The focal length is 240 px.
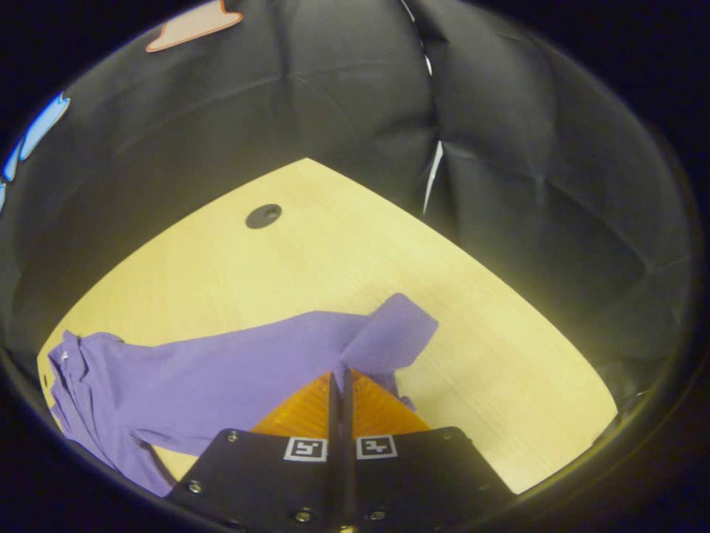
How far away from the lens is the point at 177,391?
144 millimetres

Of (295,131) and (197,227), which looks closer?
(197,227)

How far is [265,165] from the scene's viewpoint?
43.1 centimetres

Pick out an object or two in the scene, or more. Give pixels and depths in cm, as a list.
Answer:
- pale wooden table (279, 274): 23.0 cm
- purple garment (175, 385): 14.9 cm

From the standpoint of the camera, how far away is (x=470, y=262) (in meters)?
0.209

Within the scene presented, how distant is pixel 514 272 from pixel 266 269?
48.8 centimetres

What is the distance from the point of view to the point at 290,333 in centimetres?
18.2

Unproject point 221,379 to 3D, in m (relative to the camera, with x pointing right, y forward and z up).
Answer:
(-0.111, 0.155, -0.108)

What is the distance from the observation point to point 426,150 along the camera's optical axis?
46.6 centimetres

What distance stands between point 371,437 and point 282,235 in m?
0.252

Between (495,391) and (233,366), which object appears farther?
(233,366)

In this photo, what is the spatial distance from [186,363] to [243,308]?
0.089 m

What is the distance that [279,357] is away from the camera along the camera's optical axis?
168mm

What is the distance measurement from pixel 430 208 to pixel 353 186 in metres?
0.315

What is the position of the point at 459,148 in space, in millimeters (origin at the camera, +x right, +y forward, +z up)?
(212, 384, 265)

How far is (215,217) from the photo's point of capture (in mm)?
330

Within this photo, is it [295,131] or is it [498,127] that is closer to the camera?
[498,127]

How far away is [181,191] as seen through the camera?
0.345 m
